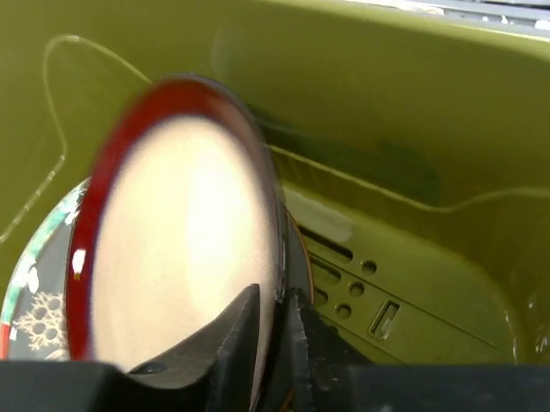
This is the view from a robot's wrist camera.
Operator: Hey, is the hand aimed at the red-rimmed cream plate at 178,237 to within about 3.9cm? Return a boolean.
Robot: false
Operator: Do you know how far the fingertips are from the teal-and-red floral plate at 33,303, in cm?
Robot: approx. 22.2cm
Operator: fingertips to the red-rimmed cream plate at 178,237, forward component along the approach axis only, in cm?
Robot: approx. 5.1cm
